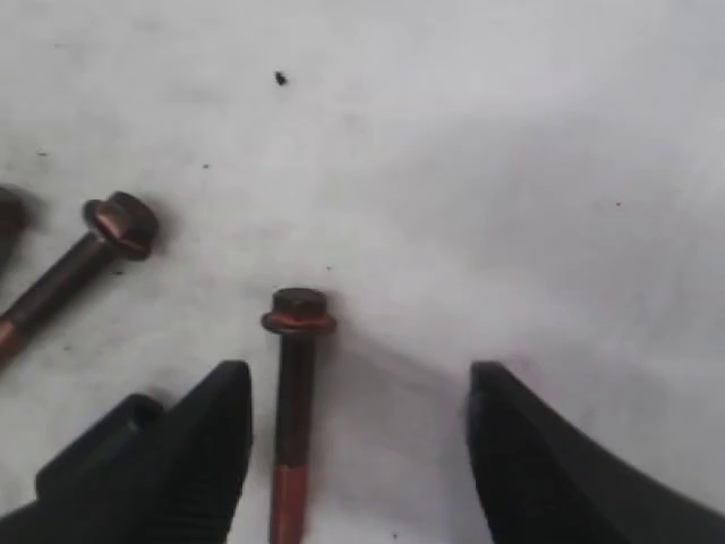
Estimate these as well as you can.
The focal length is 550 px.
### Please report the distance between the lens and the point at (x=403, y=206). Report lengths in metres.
about 0.161 metres

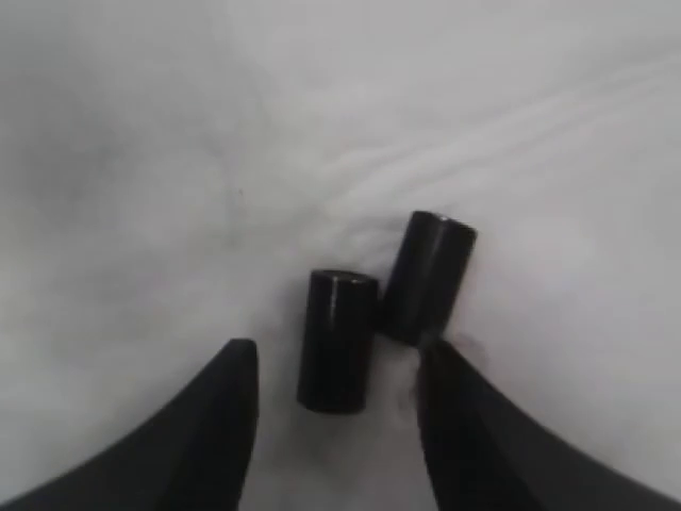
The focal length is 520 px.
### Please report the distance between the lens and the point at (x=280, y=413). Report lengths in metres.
about 0.143 metres

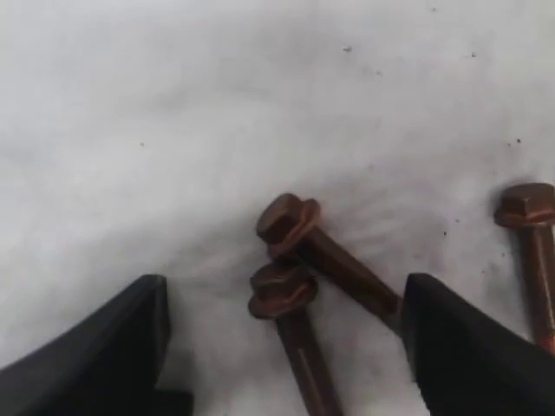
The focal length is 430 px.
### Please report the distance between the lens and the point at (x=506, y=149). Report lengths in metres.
about 0.141 metres

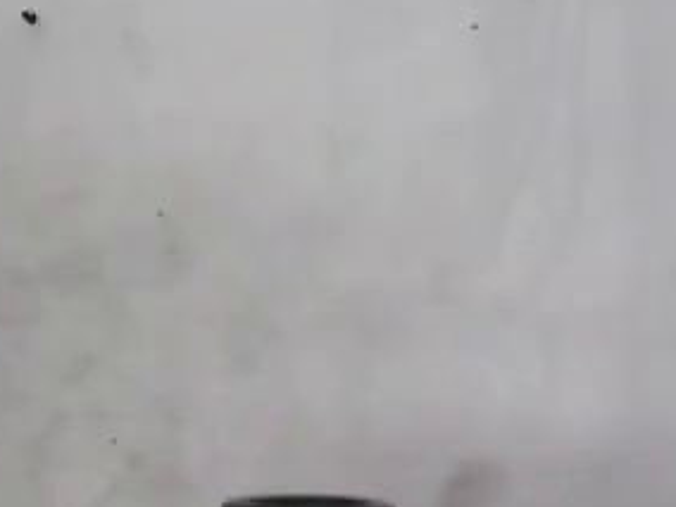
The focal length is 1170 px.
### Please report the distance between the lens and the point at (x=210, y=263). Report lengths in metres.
about 0.248 metres

